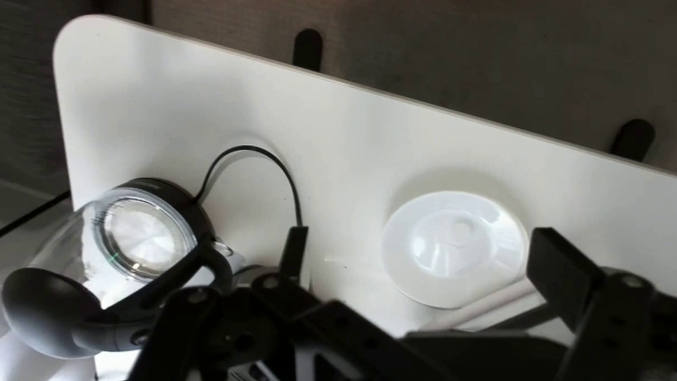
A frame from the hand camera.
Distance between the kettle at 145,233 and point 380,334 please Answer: 53.1 centimeters
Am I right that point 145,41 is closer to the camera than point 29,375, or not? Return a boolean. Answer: true
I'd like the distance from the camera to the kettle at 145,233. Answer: 54.7 centimeters
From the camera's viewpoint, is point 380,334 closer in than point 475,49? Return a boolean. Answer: true
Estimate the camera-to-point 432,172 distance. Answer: 47.4 centimeters
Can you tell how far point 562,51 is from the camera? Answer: 107.7 centimeters
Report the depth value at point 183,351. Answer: 8.8 centimeters
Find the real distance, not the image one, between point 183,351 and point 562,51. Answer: 123.5 centimeters
